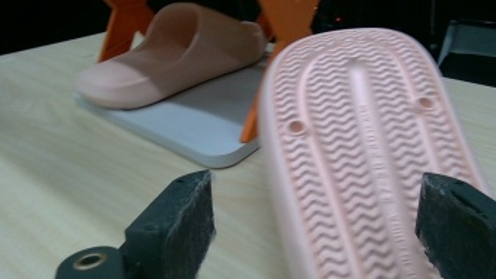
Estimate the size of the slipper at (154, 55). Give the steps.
Actual span ≈ 20.6 cm
Opposite edges: (76, 87), (241, 22)
Span in the image = √((241 − 76)² + (87 − 22)²) = 177 px
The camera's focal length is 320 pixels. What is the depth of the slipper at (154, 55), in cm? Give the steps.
Depth = focal length × actual span / span in the image = 320 × 20.6 / 177 = 37.2 cm
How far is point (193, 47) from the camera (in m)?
0.355
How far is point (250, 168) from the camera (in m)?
0.264
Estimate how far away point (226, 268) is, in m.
0.186
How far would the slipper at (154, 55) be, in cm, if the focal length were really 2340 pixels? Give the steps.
Depth = focal length × actual span / span in the image = 2340 × 20.6 / 177 = 272.3 cm
